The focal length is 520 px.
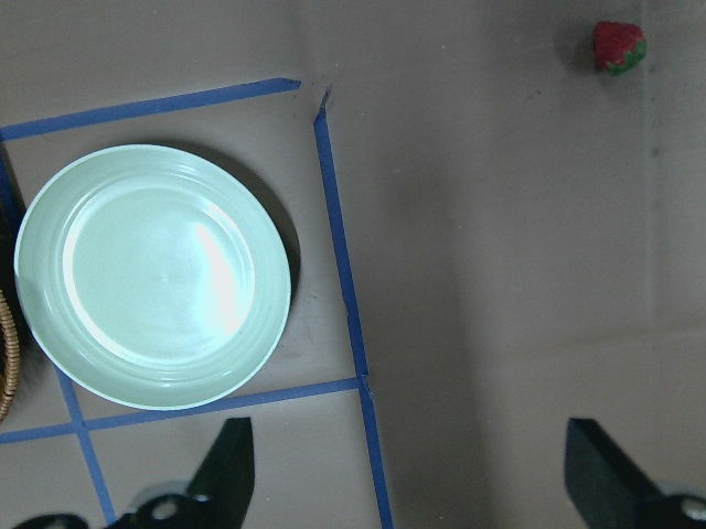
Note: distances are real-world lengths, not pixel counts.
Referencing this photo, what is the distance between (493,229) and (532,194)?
3.9 cm

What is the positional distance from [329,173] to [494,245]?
0.139m

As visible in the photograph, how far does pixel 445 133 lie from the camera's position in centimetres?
37.8

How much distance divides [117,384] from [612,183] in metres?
0.412

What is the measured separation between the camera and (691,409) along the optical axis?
44.4cm

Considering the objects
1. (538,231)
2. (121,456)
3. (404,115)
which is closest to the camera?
(404,115)

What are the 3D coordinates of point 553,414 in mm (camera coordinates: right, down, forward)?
(163, 129, 441)

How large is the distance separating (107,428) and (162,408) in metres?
0.069

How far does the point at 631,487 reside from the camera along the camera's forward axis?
10.6cm

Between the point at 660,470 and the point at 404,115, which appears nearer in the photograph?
the point at 404,115

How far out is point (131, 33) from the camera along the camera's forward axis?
13.92 inches

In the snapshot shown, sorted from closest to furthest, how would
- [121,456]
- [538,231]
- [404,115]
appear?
[404,115] < [538,231] < [121,456]

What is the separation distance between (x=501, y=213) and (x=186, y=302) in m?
0.252

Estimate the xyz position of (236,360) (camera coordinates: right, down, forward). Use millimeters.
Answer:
(-99, 76, 405)

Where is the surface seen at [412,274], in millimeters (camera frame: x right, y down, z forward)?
(39, 9, 405)

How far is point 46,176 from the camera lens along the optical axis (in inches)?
14.84

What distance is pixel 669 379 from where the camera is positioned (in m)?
0.436

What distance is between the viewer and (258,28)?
0.355 m

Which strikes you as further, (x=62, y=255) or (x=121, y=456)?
(x=121, y=456)

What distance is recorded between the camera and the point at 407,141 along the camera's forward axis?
379 mm

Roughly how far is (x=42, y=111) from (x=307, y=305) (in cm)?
23.6

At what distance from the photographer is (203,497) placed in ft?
0.343
